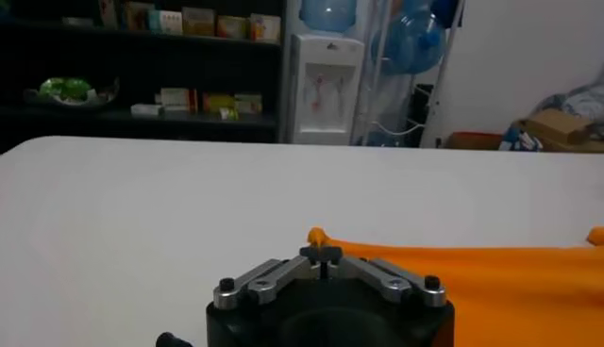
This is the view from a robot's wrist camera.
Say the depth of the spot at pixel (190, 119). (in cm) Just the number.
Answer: 153.9
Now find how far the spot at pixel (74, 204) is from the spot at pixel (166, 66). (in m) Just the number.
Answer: 1.532
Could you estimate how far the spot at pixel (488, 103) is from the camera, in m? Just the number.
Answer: 2.041
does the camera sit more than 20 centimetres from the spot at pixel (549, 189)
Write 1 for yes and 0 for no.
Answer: 1
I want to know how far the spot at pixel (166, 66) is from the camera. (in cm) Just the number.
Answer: 163.5
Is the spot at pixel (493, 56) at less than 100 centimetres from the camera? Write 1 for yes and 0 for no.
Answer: 0
